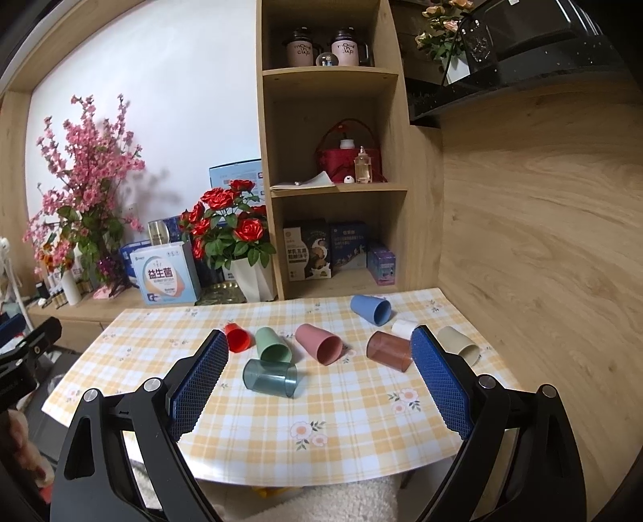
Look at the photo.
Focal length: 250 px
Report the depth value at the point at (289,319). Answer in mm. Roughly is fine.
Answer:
The point at (289,319) lies at roughly 711 mm from the camera.
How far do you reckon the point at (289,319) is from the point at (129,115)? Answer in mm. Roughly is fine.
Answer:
The Euclidean distance from the point at (289,319) to the point at (129,115) measures 1309 mm.
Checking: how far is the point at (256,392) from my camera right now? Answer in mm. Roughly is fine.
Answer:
The depth of the point at (256,392) is 454 mm.
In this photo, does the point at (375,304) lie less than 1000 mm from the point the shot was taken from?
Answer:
yes
